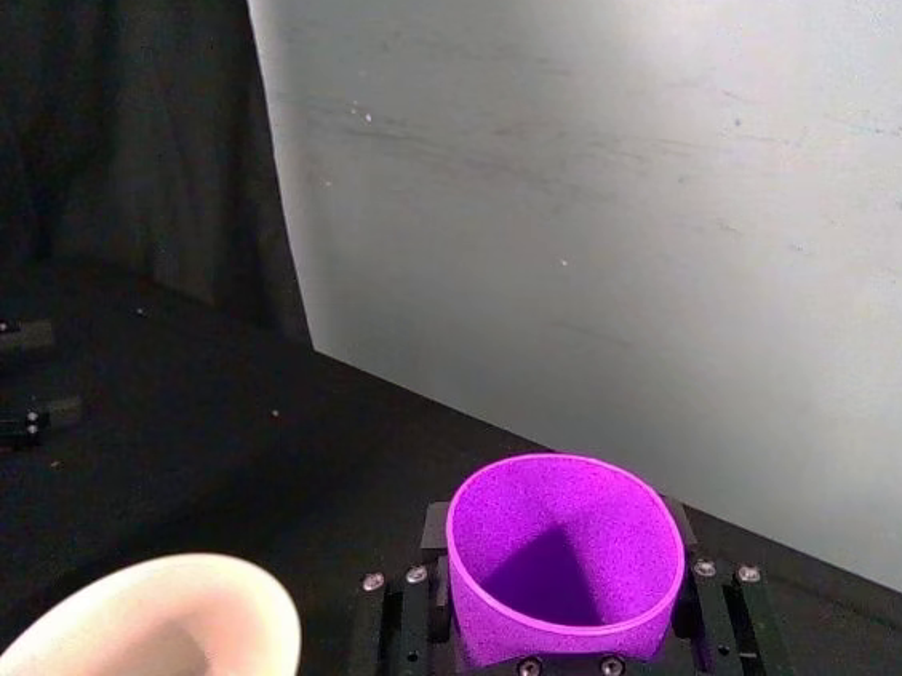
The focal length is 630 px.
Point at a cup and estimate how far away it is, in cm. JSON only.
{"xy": [189, 612], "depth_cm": 33.8}
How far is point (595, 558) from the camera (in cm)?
16.0
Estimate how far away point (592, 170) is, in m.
0.75
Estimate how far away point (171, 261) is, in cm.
92.6
